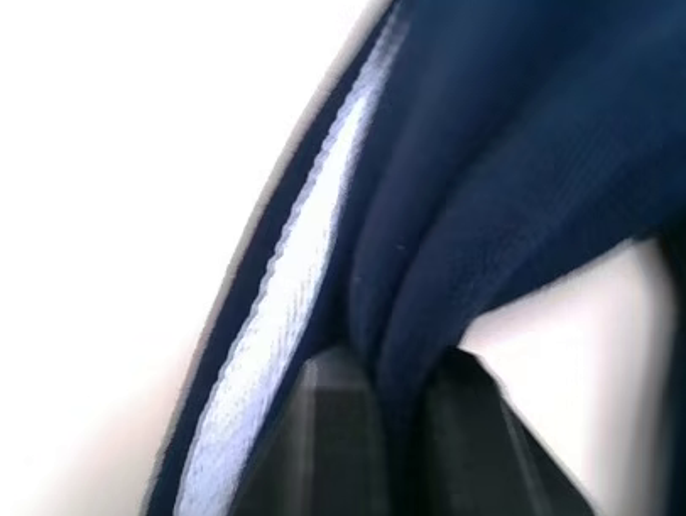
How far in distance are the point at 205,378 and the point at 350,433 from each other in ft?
0.117

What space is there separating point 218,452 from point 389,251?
1.41 inches

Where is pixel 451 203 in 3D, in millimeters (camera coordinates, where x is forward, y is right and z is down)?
(88, 14, -7)

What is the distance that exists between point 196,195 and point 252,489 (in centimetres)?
8.4

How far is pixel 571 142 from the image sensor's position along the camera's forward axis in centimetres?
8.7

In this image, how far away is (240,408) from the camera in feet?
0.297

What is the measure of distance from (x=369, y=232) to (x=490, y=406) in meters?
0.031

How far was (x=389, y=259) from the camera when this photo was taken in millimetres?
87

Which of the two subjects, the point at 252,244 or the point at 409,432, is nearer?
the point at 409,432

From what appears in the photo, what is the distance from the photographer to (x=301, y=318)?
0.300 feet

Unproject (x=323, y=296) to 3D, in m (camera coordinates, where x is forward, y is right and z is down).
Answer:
(0.092, -0.003, 0.005)

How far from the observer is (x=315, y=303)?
92 millimetres

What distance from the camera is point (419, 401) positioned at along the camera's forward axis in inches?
2.84

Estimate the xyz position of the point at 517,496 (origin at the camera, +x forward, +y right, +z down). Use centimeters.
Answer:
(6.2, 1.7, 2.3)

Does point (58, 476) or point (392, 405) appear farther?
point (58, 476)

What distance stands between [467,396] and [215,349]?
41 millimetres

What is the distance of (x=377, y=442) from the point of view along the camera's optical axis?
0.217ft

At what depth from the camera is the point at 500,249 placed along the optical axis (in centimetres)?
8.2

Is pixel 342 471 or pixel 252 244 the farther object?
pixel 252 244

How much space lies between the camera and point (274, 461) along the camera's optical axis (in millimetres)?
65

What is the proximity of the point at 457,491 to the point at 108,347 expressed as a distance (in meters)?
0.081
